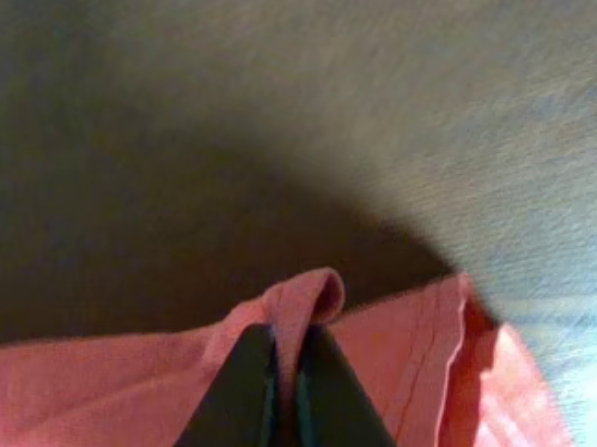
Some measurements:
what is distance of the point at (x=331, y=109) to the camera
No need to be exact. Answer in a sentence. The point at (x=331, y=109) appears at a camera distance of 25 centimetres.
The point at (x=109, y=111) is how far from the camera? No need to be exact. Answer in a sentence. From the lens, the point at (x=109, y=111) is about 27 centimetres away.
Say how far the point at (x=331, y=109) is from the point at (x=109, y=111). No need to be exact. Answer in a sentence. Measured in 3D, the distance from the point at (x=331, y=109) to the point at (x=109, y=111) is 10 centimetres.
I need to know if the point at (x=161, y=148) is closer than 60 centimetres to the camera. yes
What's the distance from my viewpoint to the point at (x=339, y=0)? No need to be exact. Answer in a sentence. From the viewpoint of this photo, the point at (x=339, y=0) is 24 centimetres away.
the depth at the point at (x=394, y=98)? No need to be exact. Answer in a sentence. The point at (x=394, y=98) appears at a camera distance of 24 centimetres.
